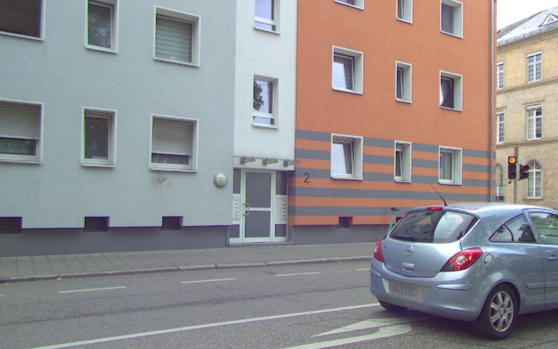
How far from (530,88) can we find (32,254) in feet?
117

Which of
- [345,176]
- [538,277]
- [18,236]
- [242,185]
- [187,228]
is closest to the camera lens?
[538,277]

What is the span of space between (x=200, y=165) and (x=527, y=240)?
886 cm

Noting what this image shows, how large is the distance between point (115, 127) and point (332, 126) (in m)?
6.72

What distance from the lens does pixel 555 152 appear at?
3309cm

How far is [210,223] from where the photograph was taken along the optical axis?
505 inches

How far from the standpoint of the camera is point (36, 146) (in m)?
10.6

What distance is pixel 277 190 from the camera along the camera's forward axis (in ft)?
47.3

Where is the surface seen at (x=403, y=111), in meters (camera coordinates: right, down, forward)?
(4.44, -2.16, 16.51)

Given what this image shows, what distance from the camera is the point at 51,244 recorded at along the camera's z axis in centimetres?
1078

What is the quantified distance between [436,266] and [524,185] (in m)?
34.7

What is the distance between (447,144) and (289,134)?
7.09 metres

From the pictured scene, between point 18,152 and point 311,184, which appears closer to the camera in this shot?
point 18,152

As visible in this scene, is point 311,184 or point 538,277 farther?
point 311,184

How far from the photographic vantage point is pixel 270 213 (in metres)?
14.1

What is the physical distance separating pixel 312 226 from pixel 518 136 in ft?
90.3

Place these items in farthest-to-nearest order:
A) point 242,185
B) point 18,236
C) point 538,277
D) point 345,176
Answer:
point 345,176 → point 242,185 → point 18,236 → point 538,277

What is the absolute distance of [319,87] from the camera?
14.6 metres

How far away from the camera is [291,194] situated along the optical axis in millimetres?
14106

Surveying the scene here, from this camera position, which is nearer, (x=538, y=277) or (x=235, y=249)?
(x=538, y=277)

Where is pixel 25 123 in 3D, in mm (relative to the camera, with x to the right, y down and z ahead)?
(-5866, -1125, 10701)

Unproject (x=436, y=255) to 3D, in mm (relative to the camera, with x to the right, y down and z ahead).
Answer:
(1693, 838, 4948)

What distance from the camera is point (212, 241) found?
12.8 m
